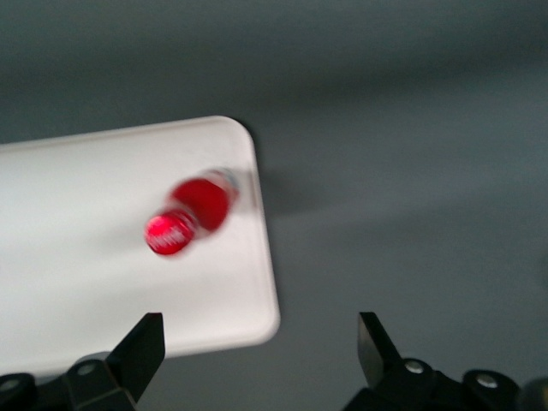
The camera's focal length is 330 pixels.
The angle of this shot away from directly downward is 10 degrees.
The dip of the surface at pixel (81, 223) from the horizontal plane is 0 degrees.
